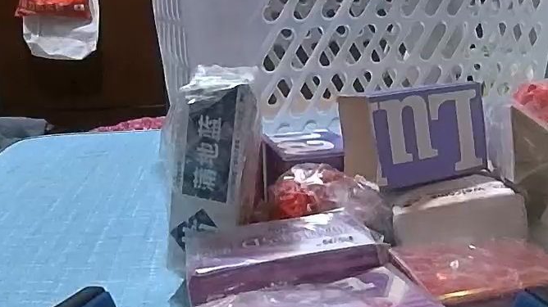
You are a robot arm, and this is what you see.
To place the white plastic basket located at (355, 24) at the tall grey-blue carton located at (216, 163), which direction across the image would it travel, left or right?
left
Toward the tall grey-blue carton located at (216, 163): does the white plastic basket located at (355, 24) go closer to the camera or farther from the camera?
closer
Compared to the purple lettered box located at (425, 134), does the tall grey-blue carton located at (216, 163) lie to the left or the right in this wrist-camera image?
left
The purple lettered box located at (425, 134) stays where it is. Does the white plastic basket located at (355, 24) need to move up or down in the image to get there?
down
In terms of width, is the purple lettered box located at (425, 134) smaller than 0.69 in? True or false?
false
